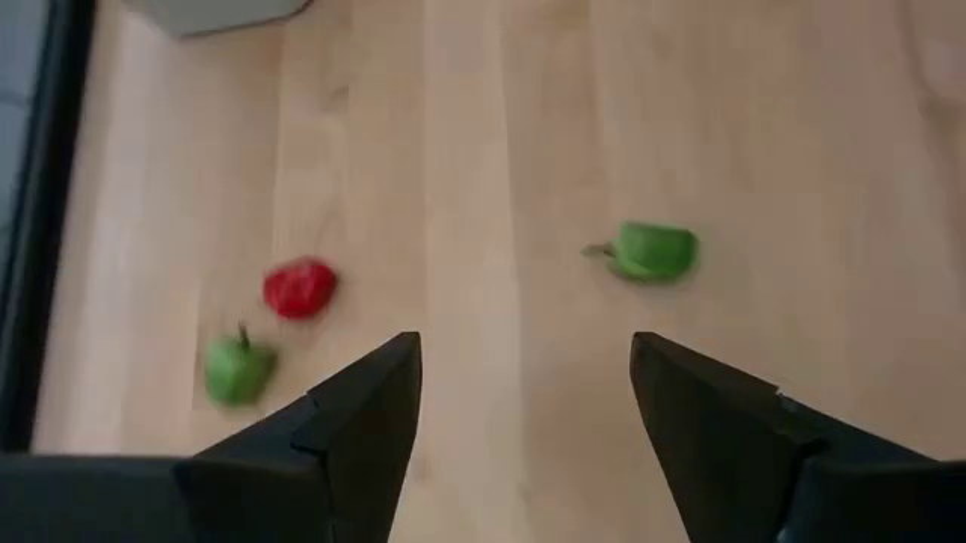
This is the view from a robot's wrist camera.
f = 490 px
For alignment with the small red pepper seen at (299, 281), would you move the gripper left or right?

left

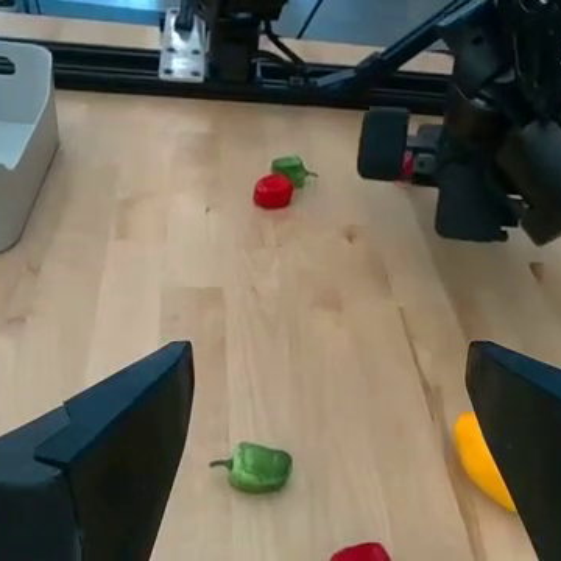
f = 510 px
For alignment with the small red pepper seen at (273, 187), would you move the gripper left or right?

left

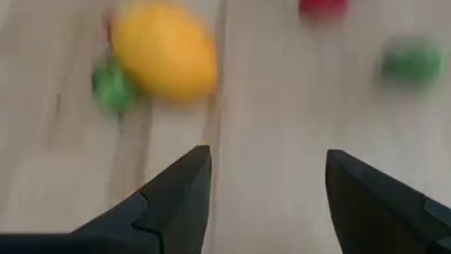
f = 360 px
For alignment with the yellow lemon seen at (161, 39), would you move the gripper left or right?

left

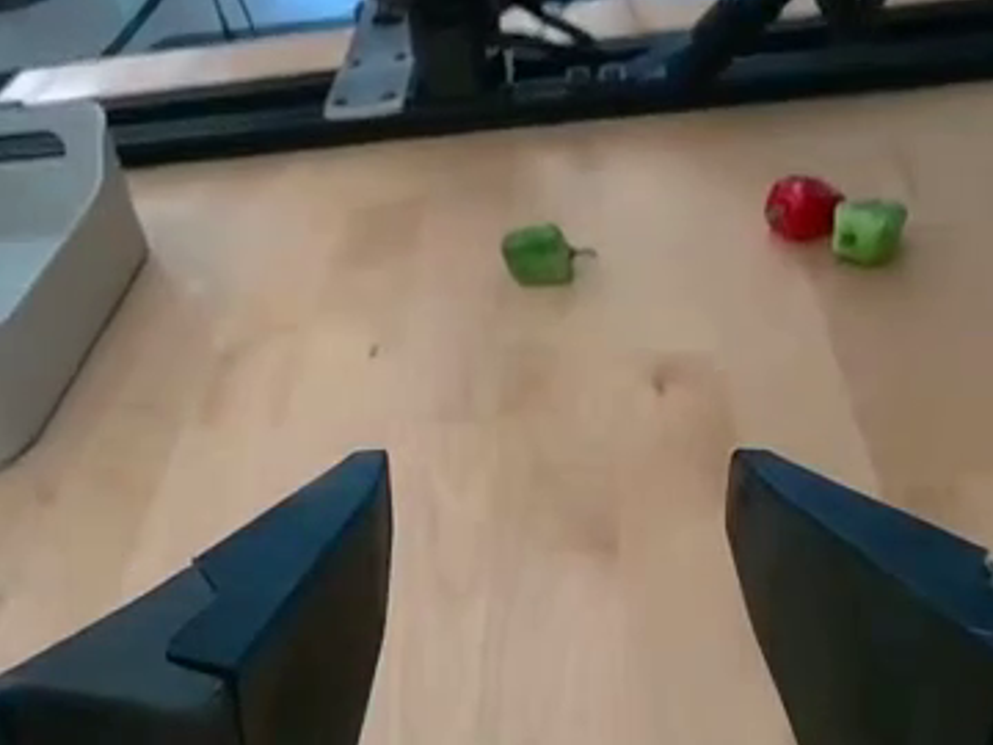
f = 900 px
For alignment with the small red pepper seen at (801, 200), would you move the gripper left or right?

right

